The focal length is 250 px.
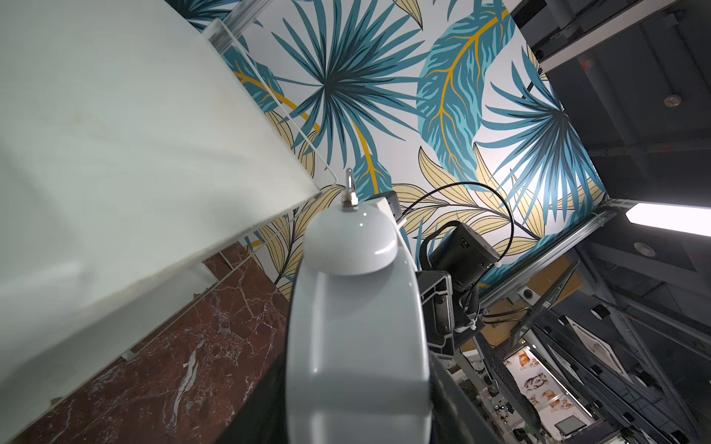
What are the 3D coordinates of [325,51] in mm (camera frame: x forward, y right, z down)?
(676, -81, -432)

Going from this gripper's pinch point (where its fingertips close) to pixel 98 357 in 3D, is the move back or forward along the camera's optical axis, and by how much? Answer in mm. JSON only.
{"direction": "forward", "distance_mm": 83}

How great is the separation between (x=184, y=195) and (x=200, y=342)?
0.47m

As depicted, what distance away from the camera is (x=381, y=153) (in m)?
0.72

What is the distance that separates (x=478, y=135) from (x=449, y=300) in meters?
0.63

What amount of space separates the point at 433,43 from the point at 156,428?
2.963 feet

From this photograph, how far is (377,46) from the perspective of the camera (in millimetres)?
670

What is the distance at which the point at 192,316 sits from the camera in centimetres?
45.1

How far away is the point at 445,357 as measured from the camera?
0.20m

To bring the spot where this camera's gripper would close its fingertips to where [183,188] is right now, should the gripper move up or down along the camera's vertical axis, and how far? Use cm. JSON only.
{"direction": "up", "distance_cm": 6.0}

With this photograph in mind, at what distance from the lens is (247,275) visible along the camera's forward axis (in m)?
0.66

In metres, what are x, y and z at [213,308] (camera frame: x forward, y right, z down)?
(0.502, -0.286, 0.165)

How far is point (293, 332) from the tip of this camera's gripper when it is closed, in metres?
0.03

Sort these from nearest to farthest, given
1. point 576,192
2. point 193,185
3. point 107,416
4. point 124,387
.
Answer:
point 193,185 → point 107,416 → point 124,387 → point 576,192

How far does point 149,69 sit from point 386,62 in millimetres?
683

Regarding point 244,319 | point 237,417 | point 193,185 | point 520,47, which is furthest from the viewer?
point 520,47

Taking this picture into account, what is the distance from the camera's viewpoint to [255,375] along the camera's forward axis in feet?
1.61

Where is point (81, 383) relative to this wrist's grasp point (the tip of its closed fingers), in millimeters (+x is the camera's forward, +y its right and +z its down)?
(68, -180, 50)

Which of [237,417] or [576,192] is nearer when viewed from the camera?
[237,417]

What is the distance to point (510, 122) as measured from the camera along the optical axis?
695mm

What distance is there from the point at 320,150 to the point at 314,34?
0.28m

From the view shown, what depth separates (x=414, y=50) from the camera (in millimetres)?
669

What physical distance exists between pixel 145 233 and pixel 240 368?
0.52 meters

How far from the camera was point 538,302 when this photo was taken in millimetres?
610

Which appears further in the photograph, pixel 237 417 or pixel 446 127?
pixel 446 127

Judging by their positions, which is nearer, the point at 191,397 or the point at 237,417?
the point at 237,417

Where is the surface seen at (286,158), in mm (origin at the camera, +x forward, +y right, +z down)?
(238, -66, -56)
